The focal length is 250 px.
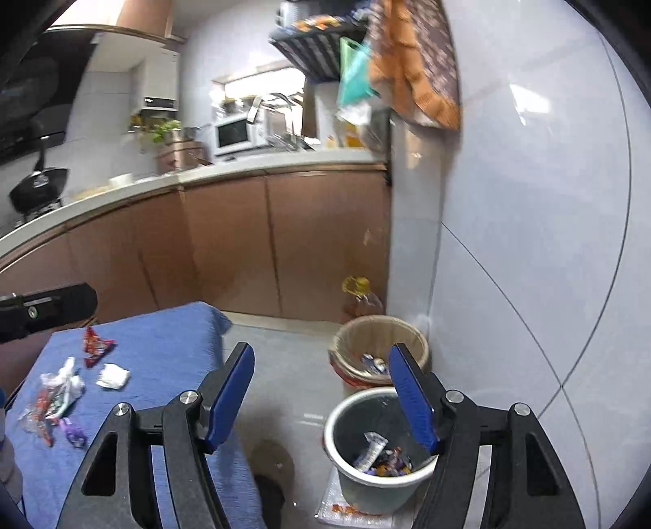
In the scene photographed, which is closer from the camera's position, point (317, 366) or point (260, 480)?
point (260, 480)

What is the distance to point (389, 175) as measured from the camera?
0.681 meters

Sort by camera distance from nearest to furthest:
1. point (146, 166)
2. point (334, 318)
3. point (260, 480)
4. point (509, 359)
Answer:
point (509, 359) → point (260, 480) → point (334, 318) → point (146, 166)

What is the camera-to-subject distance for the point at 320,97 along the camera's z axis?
1.137 m

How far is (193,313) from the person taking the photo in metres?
0.525

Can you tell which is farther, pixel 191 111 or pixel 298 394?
pixel 191 111

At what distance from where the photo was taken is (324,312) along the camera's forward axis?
1101 millimetres

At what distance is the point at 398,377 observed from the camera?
9.9 cm

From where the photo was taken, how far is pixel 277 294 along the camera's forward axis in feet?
3.642

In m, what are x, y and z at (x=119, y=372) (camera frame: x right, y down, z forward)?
(-0.369, 0.165, 0.327)

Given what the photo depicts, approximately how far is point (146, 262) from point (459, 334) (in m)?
1.091

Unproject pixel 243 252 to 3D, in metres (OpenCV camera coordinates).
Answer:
(-0.340, -0.130, 1.052)

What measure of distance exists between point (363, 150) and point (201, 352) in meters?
0.762

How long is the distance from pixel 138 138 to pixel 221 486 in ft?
5.968

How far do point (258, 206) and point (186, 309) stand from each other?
1.792 feet

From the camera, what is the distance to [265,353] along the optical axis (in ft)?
3.556

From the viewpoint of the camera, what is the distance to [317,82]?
1079 millimetres
